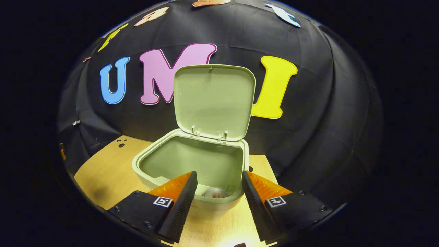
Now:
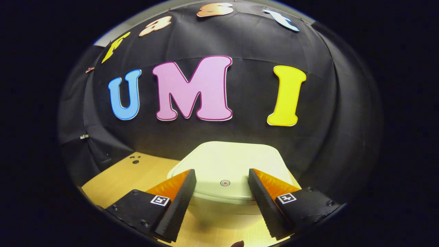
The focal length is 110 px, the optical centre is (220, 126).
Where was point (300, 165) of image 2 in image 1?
[282, 160]
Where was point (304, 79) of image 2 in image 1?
[295, 72]
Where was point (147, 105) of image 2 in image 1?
[132, 90]
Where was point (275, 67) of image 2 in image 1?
[263, 57]
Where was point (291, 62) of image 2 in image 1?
[283, 54]
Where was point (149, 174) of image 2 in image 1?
[132, 157]
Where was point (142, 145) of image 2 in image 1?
[128, 128]
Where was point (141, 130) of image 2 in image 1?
[127, 114]
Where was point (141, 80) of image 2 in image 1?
[129, 67]
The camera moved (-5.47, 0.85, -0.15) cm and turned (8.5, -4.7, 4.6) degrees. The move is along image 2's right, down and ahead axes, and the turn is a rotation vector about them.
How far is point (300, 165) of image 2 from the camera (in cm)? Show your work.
Match in image 1: (282, 160)
Lens distortion: too large to triangulate
Depth by eye ≈ 52.9 cm
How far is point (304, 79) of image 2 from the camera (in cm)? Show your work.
Match in image 1: (295, 72)
Lens distortion: too large to triangulate
Depth by eye ≈ 32.6 cm
